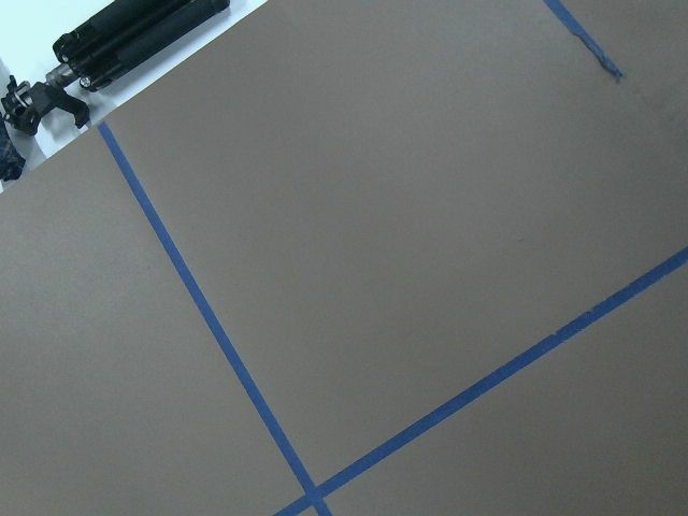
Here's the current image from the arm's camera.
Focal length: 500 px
From the viewpoint of this photo, pixel (109, 460) is 44.5 cm away.
The z-distance from the camera to pixel (586, 482) is 38.0 cm.
The distance of pixel (487, 230) from pixel (109, 460) is about 38.8 cm.
Comparing pixel (487, 230) with pixel (28, 228), the object at greater depth is pixel (28, 228).
The distance from the camera to pixel (489, 426) is 39.7 cm.
The estimated depth of pixel (278, 424) from the camera is 42.5 cm.
The depth at pixel (301, 358) is 42.9 cm.
In the real scene, pixel (278, 424) and pixel (28, 228) are separated by 31.2 cm, point to point.
